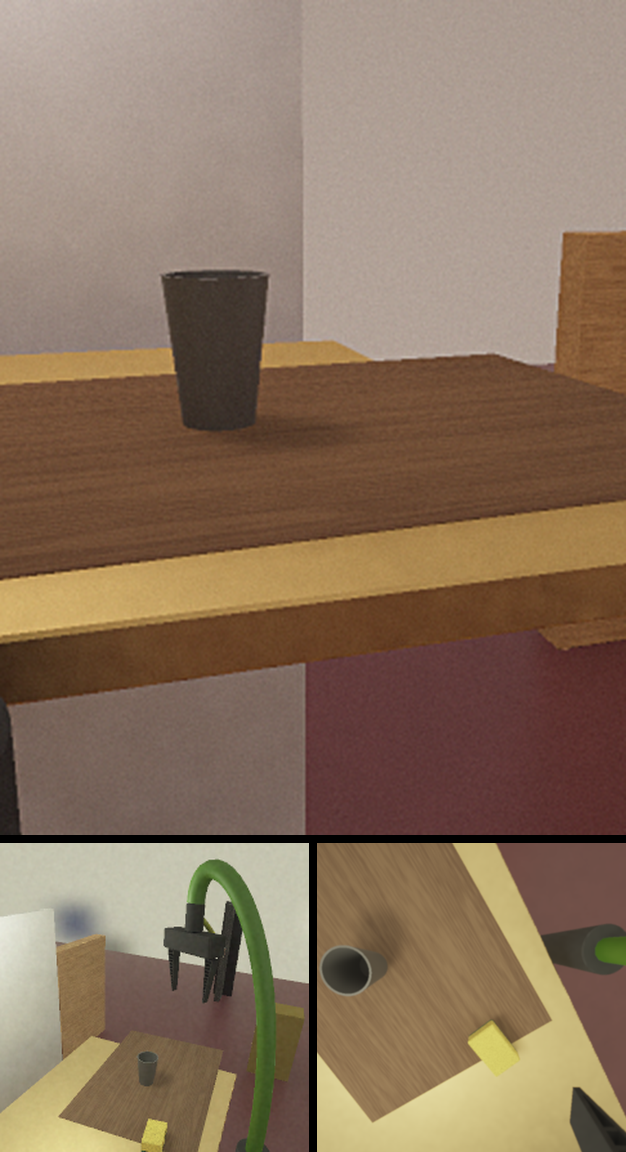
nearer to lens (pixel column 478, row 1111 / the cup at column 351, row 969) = cup at column 351, row 969
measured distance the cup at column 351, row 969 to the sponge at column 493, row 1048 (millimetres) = 281
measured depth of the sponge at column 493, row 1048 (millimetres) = 489
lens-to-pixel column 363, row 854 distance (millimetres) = 474
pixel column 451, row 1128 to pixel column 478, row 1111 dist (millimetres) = 67
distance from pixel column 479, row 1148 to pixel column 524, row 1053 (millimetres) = 232
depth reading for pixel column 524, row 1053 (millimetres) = 531
